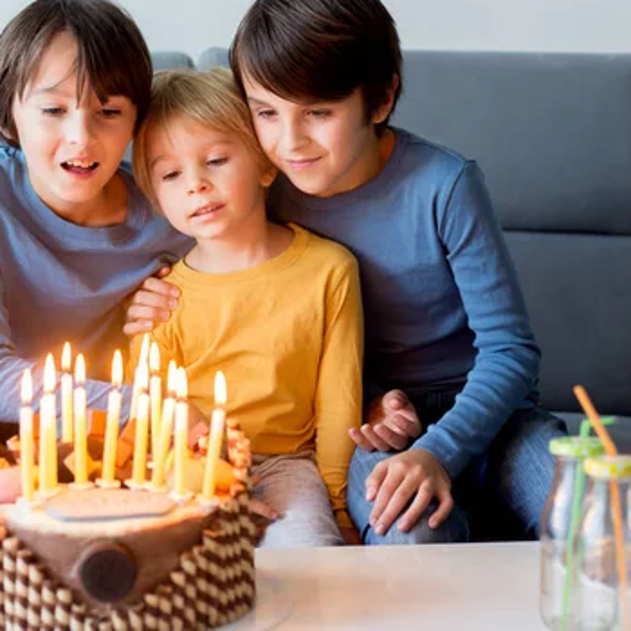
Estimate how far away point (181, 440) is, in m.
1.212
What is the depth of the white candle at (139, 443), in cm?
124.1
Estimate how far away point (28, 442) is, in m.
1.194
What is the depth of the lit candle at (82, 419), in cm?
122.6
